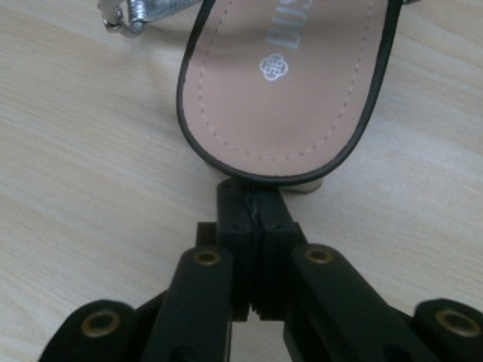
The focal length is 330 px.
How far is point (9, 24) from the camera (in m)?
0.15
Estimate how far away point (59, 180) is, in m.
0.14
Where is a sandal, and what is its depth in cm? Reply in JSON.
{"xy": [286, 56], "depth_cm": 11.0}
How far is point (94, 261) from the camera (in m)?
0.14
